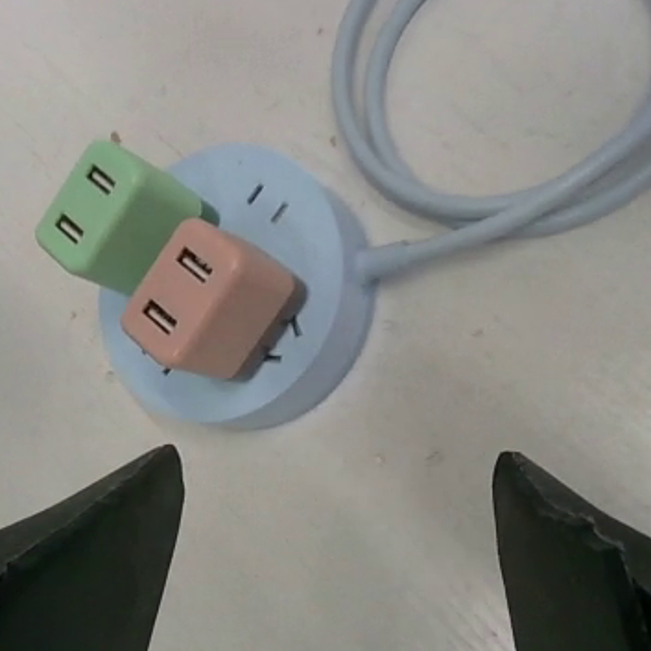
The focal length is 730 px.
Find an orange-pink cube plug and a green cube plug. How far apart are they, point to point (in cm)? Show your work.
Orange-pink cube plug: at (209, 297), depth ≈ 19.9 cm
Green cube plug: at (107, 216), depth ≈ 21.7 cm
Gap across the image ≈ 4.4 cm
Depth gap = 21.7 − 19.9 = 1.8 cm
Distance = √(gap across the image² + depth gap²) = √(4.4² + 1.8²) = 4.8 cm
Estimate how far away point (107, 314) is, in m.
0.270
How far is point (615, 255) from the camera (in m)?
0.234
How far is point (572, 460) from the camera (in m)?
0.231
